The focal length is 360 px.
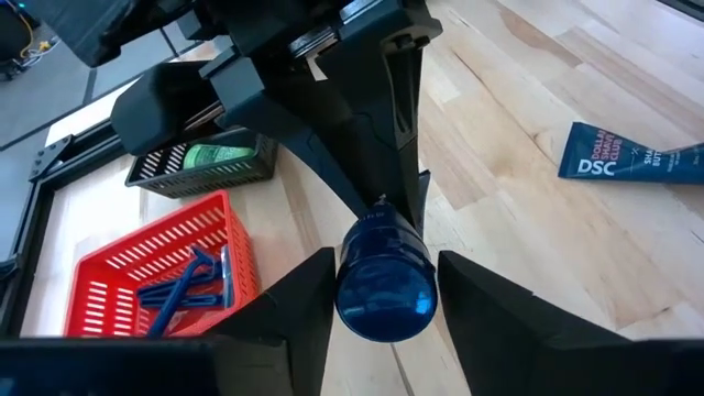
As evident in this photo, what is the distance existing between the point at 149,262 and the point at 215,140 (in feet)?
0.492

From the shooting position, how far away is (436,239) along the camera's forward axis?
281mm

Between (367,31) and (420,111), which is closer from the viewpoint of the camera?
(367,31)

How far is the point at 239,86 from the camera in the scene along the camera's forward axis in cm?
12.6

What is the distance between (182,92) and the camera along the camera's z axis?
0.499 ft

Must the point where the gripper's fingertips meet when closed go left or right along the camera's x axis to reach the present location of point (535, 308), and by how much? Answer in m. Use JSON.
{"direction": "right", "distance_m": 0.025}

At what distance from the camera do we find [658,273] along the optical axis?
22.3 centimetres

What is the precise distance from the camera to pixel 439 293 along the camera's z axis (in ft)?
0.337

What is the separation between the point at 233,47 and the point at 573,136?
10.44 inches

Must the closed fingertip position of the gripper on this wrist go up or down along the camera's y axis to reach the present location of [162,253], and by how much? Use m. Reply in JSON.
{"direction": "down", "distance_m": 0.029}

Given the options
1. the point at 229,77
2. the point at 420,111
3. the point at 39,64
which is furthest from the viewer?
the point at 39,64

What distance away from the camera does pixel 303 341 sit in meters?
0.069

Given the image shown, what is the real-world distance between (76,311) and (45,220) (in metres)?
0.242

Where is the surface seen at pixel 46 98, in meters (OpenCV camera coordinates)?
(-2.306, -0.770, 2.633)

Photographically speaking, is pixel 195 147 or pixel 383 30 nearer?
pixel 383 30

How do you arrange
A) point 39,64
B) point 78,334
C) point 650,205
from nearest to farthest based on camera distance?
point 650,205
point 78,334
point 39,64

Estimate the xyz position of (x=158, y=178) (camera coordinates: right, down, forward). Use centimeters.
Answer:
(-19.8, -2.3, 35.8)

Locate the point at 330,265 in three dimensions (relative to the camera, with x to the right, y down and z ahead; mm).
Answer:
(-6, 17, 94)

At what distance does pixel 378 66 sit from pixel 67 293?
0.431 meters

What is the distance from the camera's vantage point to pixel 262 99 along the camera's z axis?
124mm

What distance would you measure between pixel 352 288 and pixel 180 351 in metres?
0.064

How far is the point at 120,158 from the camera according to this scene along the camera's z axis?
47.2 cm

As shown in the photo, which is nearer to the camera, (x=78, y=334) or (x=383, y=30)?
(x=383, y=30)

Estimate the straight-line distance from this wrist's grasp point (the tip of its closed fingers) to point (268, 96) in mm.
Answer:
70

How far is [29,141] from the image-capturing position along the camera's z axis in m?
2.356

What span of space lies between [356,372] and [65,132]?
595 millimetres

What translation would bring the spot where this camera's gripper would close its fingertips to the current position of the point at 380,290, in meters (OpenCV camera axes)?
(-0.003, 0.005, -0.013)
